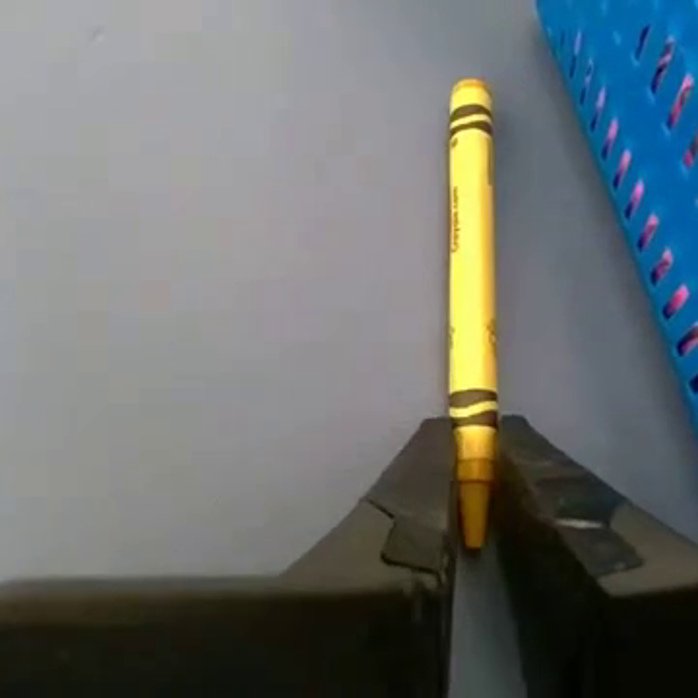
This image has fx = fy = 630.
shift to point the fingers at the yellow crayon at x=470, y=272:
Left 0.1cm, then up 2.9cm.
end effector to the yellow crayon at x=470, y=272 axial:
1.1cm.
